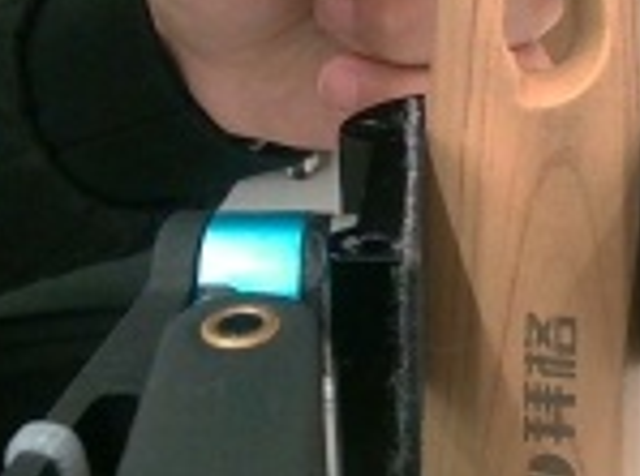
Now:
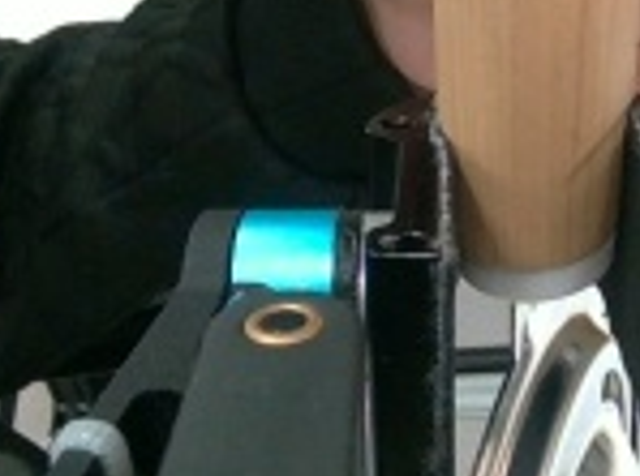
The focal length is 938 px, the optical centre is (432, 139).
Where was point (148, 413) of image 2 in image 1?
on the gripper
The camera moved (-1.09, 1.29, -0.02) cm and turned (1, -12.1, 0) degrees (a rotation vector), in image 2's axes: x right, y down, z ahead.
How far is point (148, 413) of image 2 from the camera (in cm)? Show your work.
Match in image 1: it moves with the camera, so can't triangulate
Depth ≈ 7.4 cm
